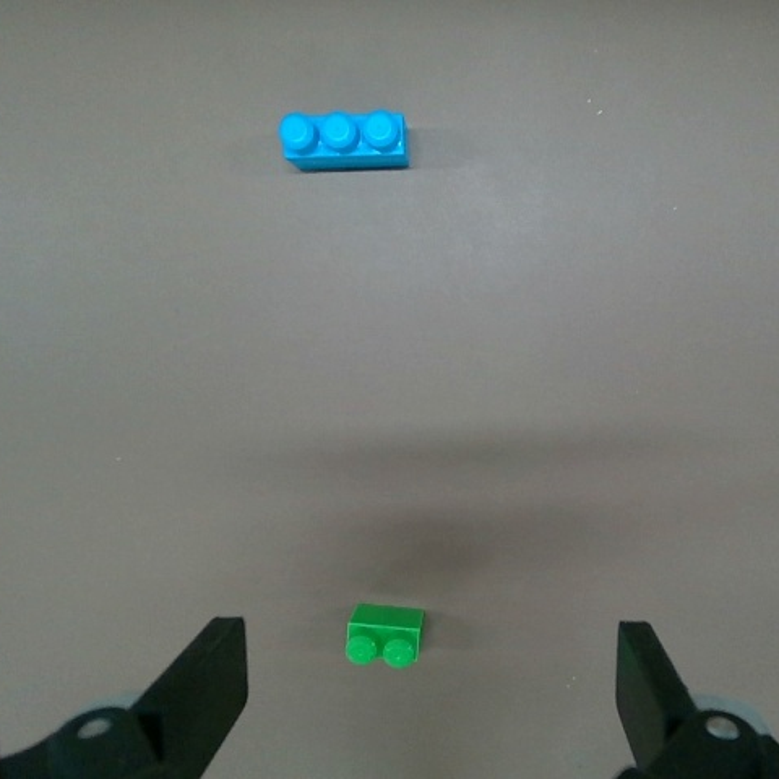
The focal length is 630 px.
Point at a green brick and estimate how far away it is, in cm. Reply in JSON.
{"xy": [380, 632], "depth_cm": 54.0}
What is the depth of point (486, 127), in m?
0.521
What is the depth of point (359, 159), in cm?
50.3
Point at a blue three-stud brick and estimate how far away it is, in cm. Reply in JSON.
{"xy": [336, 142], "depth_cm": 47.5}
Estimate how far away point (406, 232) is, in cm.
53.3
